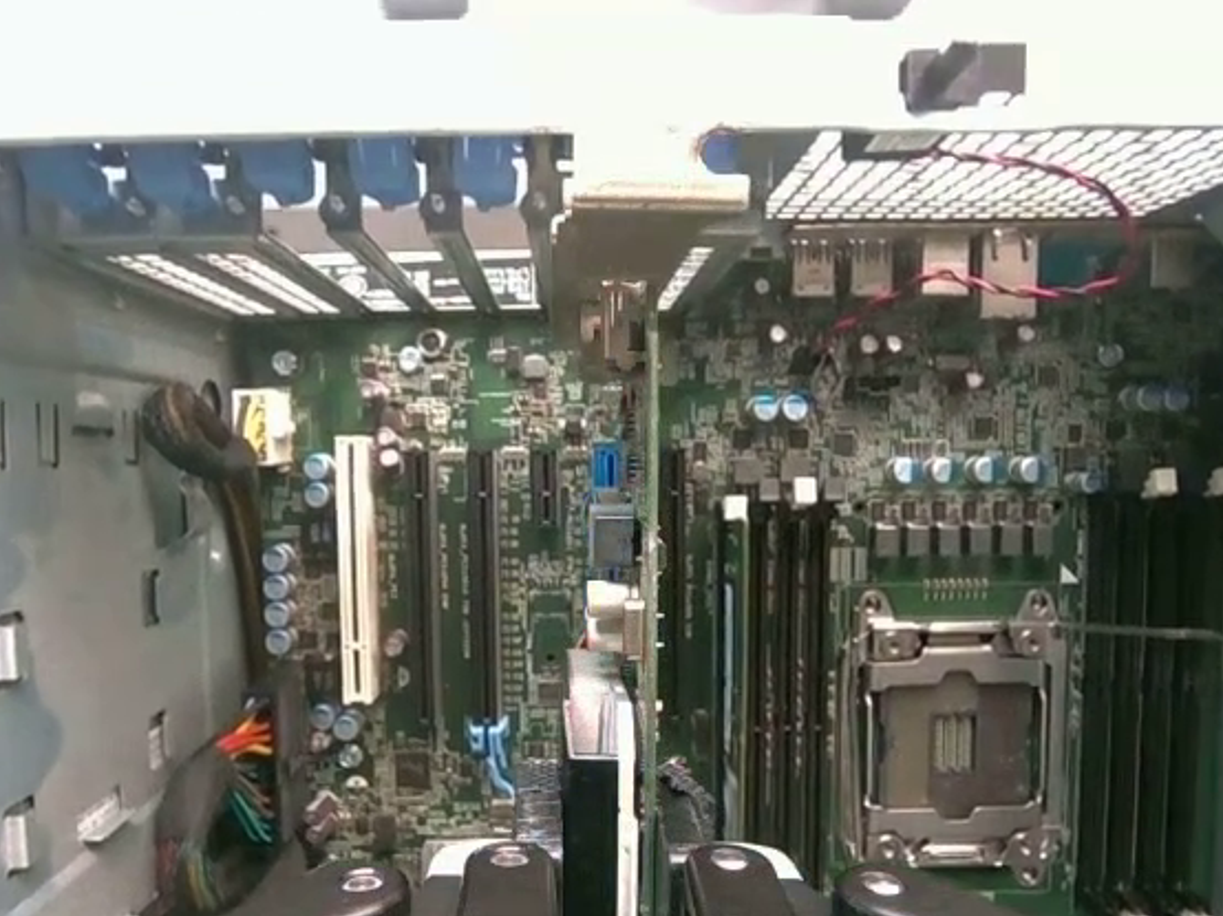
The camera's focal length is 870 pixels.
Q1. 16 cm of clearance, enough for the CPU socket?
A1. yes

